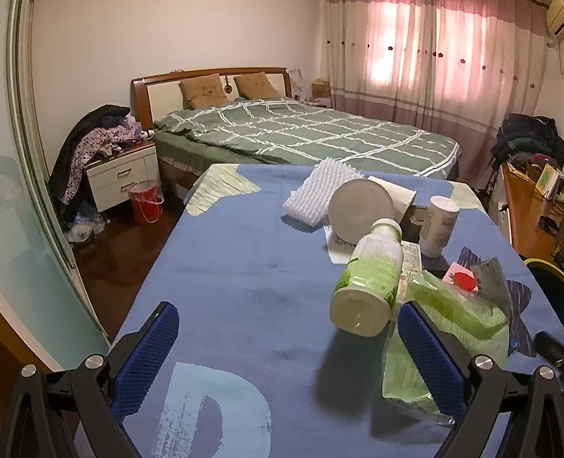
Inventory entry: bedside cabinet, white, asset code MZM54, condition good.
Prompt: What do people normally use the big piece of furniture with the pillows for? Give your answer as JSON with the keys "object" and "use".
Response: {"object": "bed", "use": "sleeping and resting"}

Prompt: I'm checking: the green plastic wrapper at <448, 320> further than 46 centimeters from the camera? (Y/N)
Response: N

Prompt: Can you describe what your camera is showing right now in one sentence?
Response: My open gripper is over a blue surface with assorted items gathered on its right side, in a bedroom lit by a curtained window.

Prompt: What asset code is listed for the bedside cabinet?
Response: Asset code MZM54.

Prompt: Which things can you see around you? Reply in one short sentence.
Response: I can see a bed with pillows, a curtained window, a white cabinet, a red bucket, and a blue table with a green and white bottle and other items on it.

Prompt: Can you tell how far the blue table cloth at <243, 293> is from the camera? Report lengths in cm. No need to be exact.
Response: 30 centimeters

